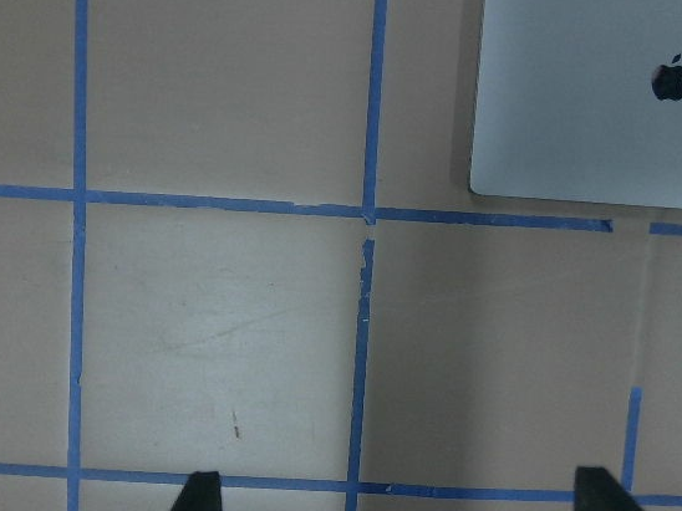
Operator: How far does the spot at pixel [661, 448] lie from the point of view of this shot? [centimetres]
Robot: I'd estimate 49 centimetres.
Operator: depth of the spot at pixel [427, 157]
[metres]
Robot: Roughly 0.48 metres from the viewpoint.
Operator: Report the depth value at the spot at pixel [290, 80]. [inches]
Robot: The spot at pixel [290, 80] sits about 19 inches away.
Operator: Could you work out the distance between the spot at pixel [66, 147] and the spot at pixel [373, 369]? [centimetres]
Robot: Just about 32 centimetres.
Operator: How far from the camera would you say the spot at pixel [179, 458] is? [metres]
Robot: Its depth is about 0.49 metres.
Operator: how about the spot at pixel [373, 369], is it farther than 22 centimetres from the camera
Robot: Yes
